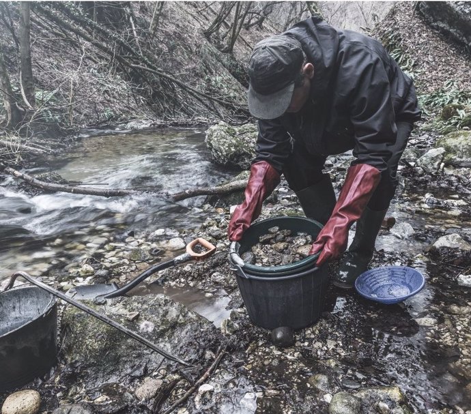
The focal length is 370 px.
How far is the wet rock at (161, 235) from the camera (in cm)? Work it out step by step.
Edge pixels: (149, 234), (179, 233)
Actual size ≈ 33.7 cm
Apparent size = √((179 - 149)² + (234 - 233)²) = 30 px
Depth = focal length · actual size / apparent size = 370 · 33.7 / 30 = 415.6 cm
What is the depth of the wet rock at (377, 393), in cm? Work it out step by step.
Edge pixels: (355, 394), (404, 398)
Actual size ≈ 23.2 cm
Apparent size = √((404 - 355)² + (398 - 394)²) = 49 px
Depth = focal length · actual size / apparent size = 370 · 23.2 / 49 = 175.2 cm
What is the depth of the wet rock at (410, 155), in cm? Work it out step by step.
Edge pixels: (402, 155), (420, 155)
Actual size ≈ 27.9 cm
Apparent size = 420 - 402 = 18 px
Depth = focal length · actual size / apparent size = 370 · 27.9 / 18 = 573.5 cm
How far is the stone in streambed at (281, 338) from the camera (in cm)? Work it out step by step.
Edge pixels: (271, 337), (295, 337)
Actual size ≈ 14.0 cm
Apparent size = 295 - 271 = 24 px
Depth = focal length · actual size / apparent size = 370 · 14.0 / 24 = 215.8 cm
